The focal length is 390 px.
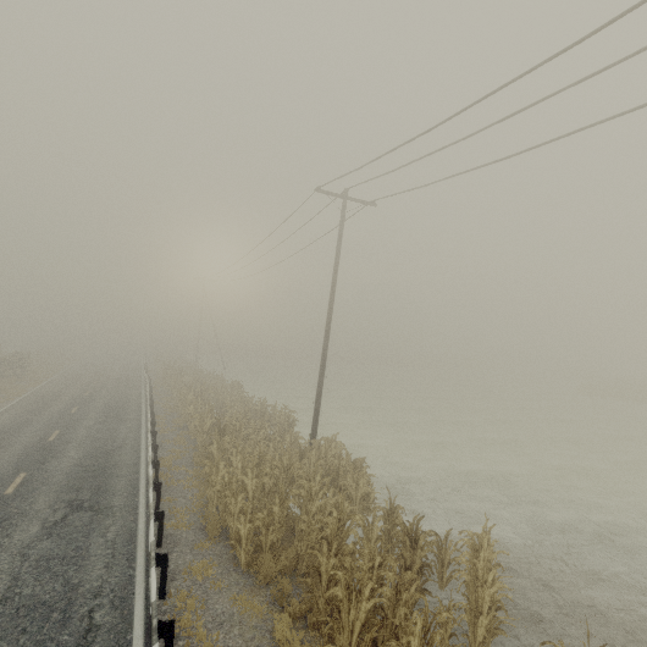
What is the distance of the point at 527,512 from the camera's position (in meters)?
13.8

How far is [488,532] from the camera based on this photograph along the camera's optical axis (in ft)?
28.2

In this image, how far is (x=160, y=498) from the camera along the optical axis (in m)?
11.9

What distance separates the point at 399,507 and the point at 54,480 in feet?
37.2

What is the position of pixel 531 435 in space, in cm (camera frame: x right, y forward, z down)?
(1483, 2709, 804)

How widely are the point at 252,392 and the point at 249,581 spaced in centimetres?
3039

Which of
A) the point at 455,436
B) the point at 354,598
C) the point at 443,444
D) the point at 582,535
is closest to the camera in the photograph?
the point at 354,598

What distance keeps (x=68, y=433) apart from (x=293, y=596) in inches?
596

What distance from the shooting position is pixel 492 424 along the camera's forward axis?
30.1m

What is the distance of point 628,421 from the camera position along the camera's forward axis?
3322cm

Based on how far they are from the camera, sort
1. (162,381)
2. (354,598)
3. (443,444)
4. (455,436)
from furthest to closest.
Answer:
(162,381)
(455,436)
(443,444)
(354,598)

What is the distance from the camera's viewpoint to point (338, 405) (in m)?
34.4

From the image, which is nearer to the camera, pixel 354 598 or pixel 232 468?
pixel 354 598

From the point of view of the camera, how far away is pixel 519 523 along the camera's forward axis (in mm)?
12910

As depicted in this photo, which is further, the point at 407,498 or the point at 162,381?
the point at 162,381

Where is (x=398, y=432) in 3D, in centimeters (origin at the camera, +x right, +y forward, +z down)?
(498, 2544, 726)

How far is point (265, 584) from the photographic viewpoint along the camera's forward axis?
348 inches

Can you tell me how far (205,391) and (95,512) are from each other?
14.2m

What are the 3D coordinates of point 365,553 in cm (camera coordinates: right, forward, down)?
(87, 788, 467)

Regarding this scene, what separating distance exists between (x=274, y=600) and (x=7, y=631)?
15.0 feet

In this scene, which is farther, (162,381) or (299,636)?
(162,381)
